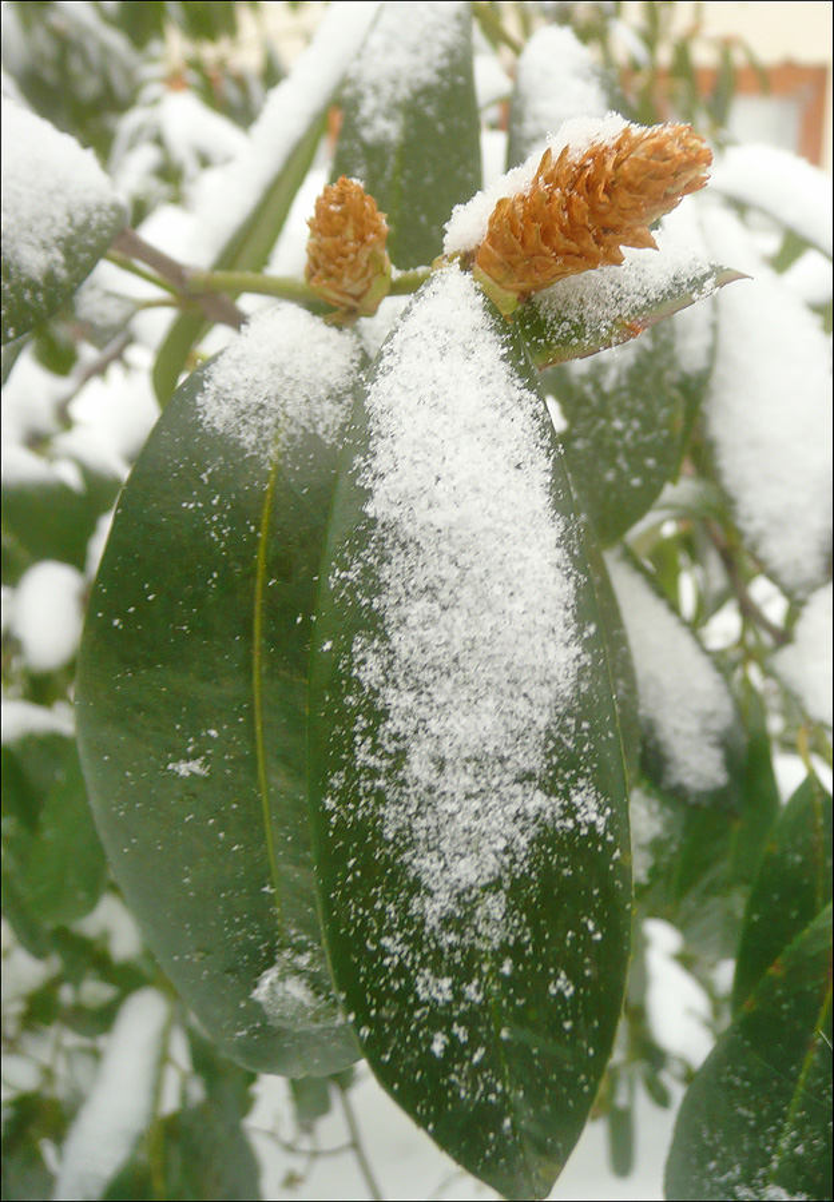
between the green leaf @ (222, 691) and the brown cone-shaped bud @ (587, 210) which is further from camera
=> green leaf
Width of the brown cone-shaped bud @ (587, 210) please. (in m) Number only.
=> 0.015
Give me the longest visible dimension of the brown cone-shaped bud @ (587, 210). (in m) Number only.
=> 0.030
